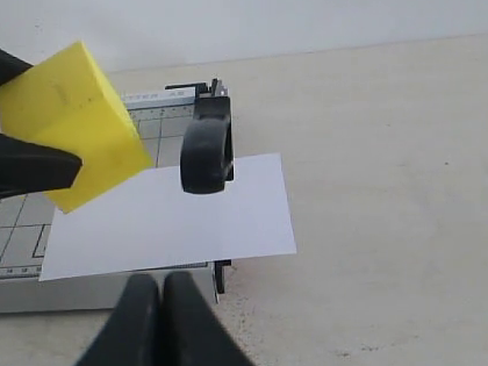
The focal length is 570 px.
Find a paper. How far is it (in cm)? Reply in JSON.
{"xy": [145, 224], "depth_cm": 39.2}
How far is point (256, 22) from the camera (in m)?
0.627
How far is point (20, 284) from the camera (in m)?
0.370
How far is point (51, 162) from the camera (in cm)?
26.8
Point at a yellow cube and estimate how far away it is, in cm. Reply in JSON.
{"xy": [63, 103], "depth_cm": 28.1}
